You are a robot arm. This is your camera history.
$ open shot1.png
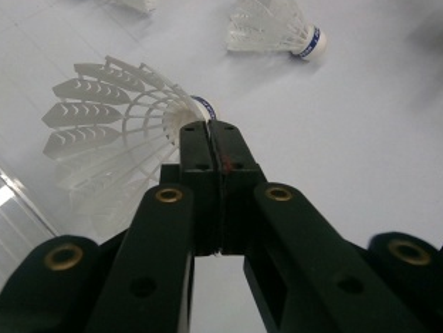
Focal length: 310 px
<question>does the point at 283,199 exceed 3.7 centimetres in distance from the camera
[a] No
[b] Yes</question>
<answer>[b]</answer>
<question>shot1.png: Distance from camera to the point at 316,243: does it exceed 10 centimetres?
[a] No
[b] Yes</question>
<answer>[a]</answer>
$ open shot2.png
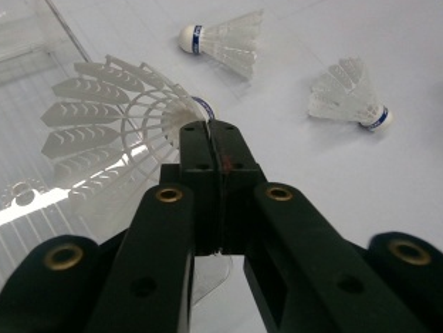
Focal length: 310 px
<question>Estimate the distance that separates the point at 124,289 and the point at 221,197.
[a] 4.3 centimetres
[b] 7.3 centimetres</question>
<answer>[a]</answer>
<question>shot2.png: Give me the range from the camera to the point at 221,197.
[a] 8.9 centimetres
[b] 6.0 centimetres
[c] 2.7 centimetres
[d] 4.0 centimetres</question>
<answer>[a]</answer>
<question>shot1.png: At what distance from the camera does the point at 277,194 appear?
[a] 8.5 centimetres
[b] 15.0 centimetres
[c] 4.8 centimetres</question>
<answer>[a]</answer>
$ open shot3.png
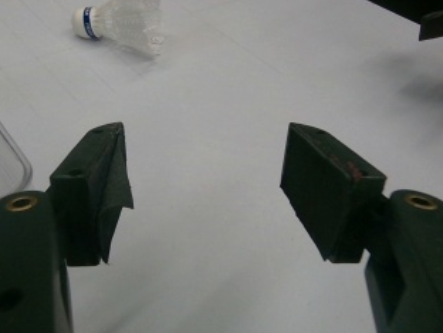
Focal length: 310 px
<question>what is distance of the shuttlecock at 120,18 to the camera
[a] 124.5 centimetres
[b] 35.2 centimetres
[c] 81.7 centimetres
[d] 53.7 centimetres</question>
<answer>[b]</answer>
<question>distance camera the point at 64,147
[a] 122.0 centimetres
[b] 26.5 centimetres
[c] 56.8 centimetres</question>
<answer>[b]</answer>
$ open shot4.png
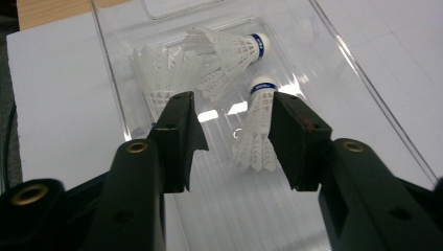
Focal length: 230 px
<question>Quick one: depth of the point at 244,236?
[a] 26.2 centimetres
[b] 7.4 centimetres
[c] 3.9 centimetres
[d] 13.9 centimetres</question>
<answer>[a]</answer>
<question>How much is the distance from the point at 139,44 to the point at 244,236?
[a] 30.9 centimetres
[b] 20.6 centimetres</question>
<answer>[a]</answer>
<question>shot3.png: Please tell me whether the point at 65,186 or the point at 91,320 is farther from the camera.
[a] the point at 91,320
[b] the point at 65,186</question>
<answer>[a]</answer>
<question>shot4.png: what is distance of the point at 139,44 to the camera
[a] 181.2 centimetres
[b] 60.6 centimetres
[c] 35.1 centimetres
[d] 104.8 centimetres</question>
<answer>[c]</answer>
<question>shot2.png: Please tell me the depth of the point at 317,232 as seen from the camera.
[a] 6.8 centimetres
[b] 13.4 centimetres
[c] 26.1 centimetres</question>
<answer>[a]</answer>
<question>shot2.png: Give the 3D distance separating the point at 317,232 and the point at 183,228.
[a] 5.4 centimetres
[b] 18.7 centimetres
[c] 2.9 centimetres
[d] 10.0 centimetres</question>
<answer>[c]</answer>
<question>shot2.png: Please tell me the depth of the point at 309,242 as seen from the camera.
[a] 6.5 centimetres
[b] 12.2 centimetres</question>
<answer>[a]</answer>
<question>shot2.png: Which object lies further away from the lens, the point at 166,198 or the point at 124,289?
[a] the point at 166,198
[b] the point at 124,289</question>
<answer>[a]</answer>
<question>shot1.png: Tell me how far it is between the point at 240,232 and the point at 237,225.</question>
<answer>0.2 centimetres</answer>
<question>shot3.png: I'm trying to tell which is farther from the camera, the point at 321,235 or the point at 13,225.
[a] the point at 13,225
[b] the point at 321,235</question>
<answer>[b]</answer>
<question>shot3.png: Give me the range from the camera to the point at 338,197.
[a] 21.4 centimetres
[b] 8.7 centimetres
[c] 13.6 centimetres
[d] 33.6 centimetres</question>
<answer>[b]</answer>
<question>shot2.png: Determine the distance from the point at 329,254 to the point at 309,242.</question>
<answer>0.4 centimetres</answer>
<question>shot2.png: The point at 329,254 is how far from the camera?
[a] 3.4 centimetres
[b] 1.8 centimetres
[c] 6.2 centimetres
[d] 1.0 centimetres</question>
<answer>[c]</answer>
